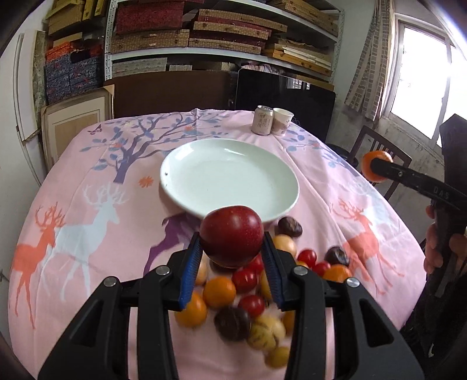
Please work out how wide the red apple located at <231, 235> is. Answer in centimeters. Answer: About 4.0 cm
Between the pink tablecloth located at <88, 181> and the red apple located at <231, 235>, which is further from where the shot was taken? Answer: The pink tablecloth
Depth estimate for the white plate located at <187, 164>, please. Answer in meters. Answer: About 0.363 m
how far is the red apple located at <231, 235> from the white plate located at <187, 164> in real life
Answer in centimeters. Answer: About 29.1 cm
